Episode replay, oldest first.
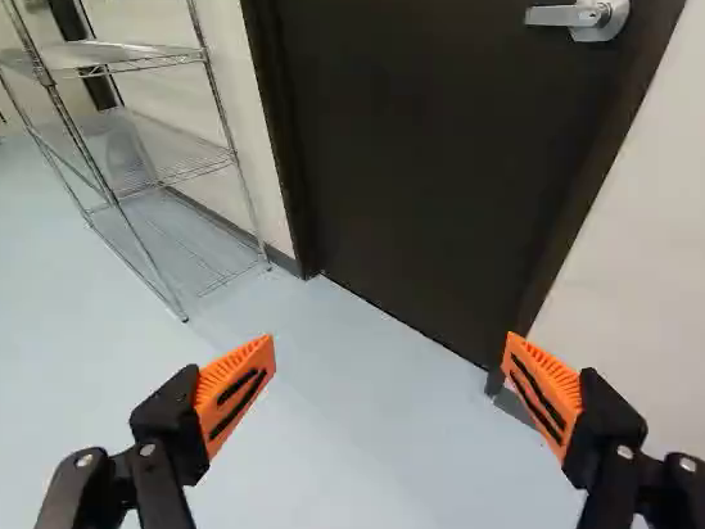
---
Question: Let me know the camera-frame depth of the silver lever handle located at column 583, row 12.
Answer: 0.43 metres

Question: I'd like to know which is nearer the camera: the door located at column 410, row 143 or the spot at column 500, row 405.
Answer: the door located at column 410, row 143

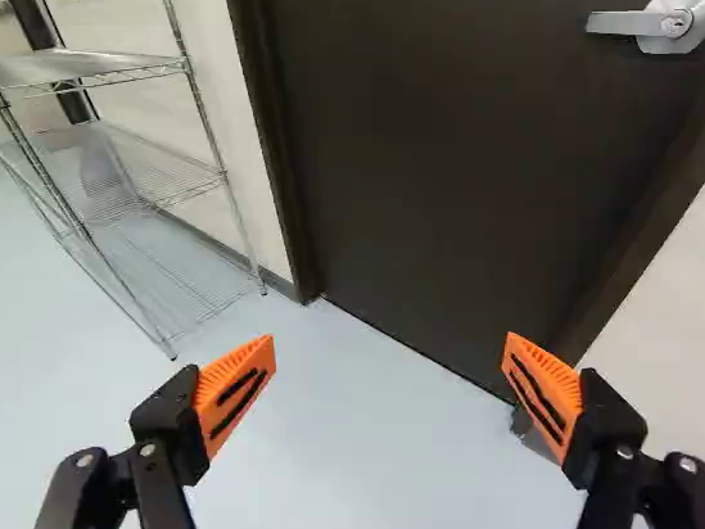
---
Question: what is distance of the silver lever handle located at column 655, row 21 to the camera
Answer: 0.35 metres

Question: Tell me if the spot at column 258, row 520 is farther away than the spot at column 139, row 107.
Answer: nope

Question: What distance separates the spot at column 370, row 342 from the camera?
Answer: 1.22 metres

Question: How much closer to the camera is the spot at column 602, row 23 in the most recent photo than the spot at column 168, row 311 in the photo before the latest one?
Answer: 1.02 metres

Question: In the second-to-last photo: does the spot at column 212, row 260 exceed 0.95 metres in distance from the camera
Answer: yep

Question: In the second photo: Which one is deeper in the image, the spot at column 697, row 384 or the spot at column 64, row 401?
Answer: the spot at column 64, row 401

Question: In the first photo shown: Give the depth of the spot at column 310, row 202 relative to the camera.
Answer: 1.27 metres

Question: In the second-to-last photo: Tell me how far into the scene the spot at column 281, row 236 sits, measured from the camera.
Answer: 1.47 metres

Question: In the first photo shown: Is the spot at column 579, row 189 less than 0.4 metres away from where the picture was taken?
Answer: nope

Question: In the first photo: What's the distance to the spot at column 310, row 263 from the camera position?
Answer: 1.49 metres

